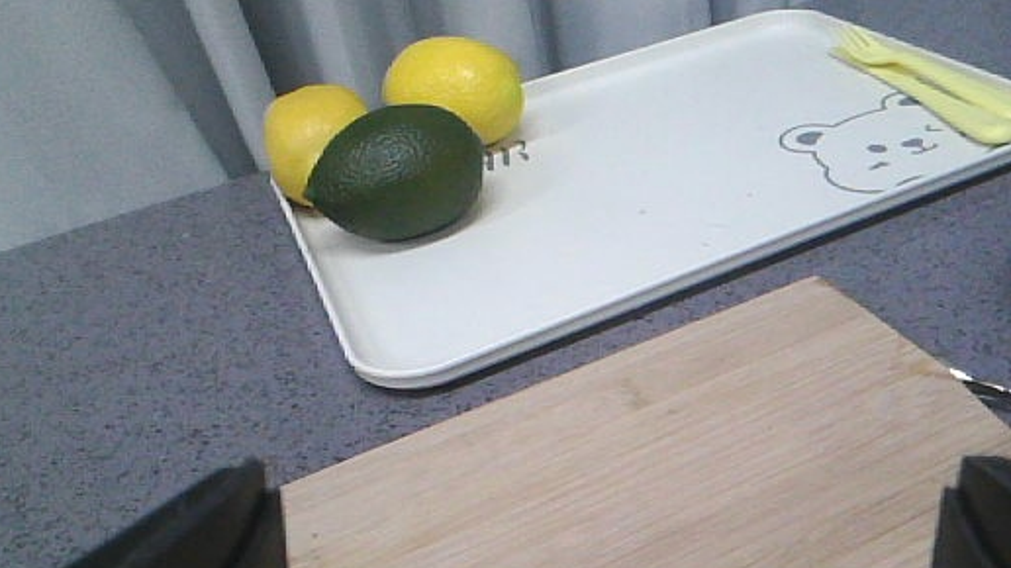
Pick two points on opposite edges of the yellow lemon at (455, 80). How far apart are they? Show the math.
Real size ≈ 7.4 cm
Opposite edges: (399, 57), (522, 108)
Apparent size = √((522 - 399)² + (108 - 57)²) = 133 px
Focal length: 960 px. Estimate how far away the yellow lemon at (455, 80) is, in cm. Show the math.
Depth = focal length × real size / apparent size = 960 × 7.4 / 133 = 53.4 cm
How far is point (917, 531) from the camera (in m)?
0.276
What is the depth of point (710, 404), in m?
0.334
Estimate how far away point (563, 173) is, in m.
0.526
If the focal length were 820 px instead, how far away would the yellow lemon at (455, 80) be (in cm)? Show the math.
Depth = focal length × real size / apparent size = 820 × 7.4 / 133 = 45.6 cm
